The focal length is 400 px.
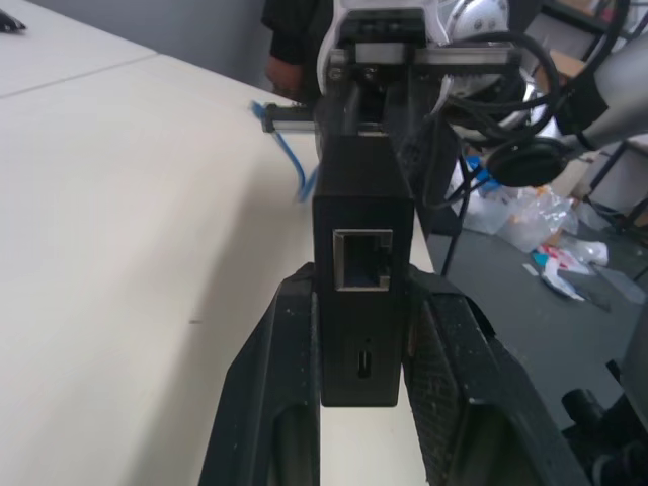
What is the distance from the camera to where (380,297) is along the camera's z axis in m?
0.081

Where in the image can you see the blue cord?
(299,172)

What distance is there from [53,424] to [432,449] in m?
0.138

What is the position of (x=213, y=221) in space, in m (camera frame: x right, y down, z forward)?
(-0.076, -0.016, 0.274)

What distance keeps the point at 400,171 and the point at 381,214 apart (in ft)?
0.058

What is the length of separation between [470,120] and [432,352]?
0.954 ft

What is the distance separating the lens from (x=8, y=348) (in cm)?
15.5

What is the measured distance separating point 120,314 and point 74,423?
2.18 inches

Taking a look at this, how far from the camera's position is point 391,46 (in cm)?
17.0

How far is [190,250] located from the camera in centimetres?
24.1

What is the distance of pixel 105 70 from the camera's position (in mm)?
443

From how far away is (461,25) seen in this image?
263 millimetres

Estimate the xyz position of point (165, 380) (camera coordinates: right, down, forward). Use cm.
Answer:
(-6.7, 5.8, 16.8)

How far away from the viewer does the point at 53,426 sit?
0.139 meters

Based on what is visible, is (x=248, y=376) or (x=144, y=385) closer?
(x=248, y=376)

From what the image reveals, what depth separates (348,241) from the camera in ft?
0.260

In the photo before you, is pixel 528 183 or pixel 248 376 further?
pixel 528 183

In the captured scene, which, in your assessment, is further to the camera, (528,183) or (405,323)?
(528,183)
